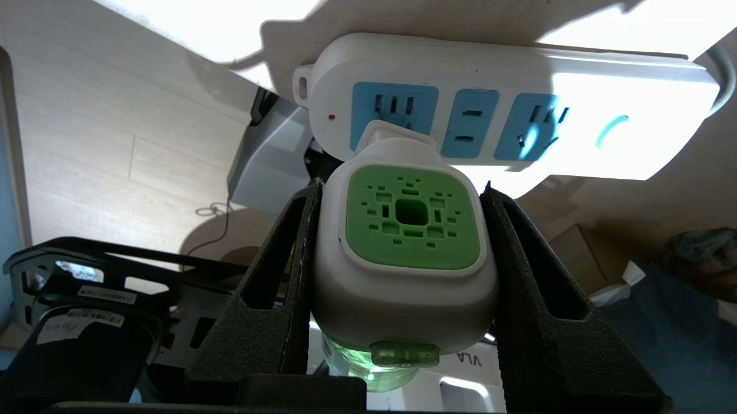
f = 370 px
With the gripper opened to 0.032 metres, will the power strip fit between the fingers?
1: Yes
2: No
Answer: 2
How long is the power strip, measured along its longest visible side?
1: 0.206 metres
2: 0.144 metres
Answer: 1
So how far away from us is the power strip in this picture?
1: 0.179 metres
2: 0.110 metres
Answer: 1
